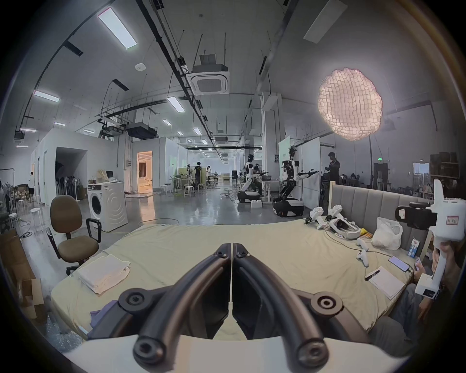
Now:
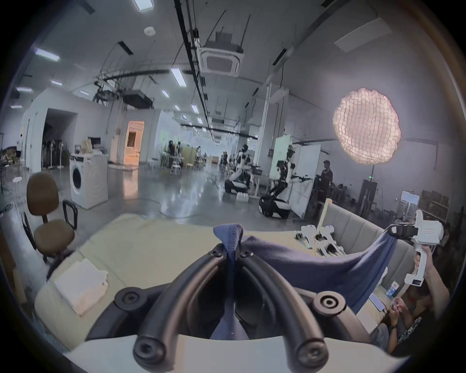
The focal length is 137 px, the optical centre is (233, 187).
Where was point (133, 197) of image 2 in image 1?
[151, 218]
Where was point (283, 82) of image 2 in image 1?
[271, 87]
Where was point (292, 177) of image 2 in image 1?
[299, 174]
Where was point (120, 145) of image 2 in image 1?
[132, 175]
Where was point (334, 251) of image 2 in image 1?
[346, 227]
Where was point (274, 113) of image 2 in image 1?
[272, 120]
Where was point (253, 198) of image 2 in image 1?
[267, 203]
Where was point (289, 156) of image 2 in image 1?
[292, 155]
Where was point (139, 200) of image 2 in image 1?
[157, 220]
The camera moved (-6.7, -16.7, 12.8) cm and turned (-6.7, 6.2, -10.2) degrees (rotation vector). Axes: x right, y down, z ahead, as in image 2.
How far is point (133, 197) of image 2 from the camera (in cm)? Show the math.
Match in image 1: (151, 218)
Lens distortion: too large to triangulate
Depth by eye ≈ 240.3 cm
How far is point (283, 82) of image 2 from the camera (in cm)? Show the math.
Match in image 1: (271, 87)
Lens distortion: too large to triangulate
Depth by eye ≈ 485.6 cm
